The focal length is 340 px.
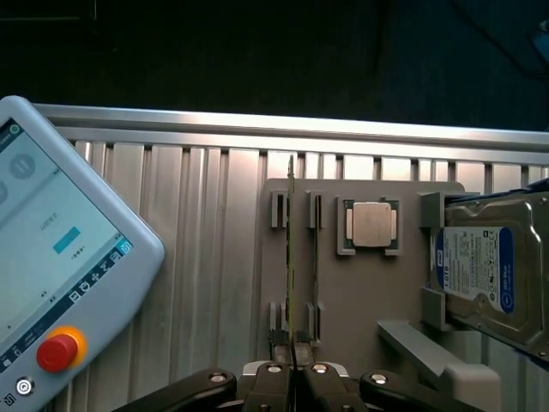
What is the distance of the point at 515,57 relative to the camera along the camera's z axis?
1.303m

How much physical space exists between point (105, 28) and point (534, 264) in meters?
1.482

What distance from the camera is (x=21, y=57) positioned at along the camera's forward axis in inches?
48.04

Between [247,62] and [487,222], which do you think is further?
[247,62]

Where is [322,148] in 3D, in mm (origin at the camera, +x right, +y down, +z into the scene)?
(51, -65, 354)

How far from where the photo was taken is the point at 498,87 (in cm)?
128.4

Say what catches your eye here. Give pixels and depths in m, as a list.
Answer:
- grey plastic parts holder (369, 300): 0.339 m

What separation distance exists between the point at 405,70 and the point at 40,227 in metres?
1.315

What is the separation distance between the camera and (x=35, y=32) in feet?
4.042

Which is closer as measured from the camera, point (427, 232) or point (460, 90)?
point (427, 232)

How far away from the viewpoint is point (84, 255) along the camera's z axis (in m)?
0.306

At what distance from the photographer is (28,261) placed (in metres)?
0.307

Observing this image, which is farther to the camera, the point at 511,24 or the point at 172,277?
the point at 511,24

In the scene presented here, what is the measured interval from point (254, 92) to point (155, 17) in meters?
0.471

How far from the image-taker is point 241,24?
1266mm

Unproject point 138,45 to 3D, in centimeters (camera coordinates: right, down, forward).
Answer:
(-50.2, -61.3, 124.4)

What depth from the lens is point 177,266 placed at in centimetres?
34.5

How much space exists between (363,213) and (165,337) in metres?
0.233
